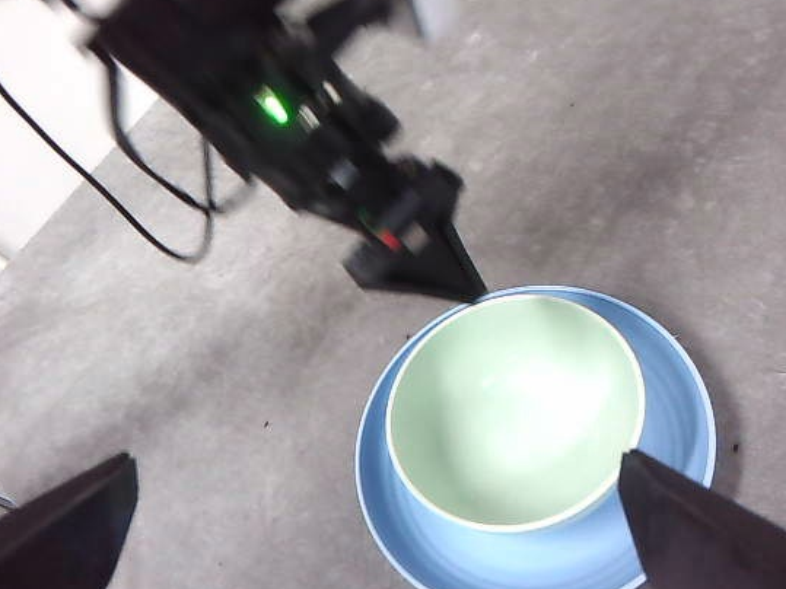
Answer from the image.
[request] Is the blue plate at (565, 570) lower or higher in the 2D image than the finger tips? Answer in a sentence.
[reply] In the 2D image, the blue plate at (565, 570) appears lower than the finger tips.
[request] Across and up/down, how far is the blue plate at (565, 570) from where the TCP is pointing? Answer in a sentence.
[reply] The move is 9.5 centimeters to the right and 17.1 centimeters down.
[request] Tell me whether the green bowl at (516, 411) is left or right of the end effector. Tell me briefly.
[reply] Looks like right.
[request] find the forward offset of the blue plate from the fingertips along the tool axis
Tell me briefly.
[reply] 16.2 centimeters ahead.
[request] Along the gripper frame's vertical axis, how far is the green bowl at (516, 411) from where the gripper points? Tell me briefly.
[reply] You'd move 12.9 centimeters down.
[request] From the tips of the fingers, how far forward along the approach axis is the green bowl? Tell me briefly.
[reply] Roughly 24.8 centimeters ahead of the tips.
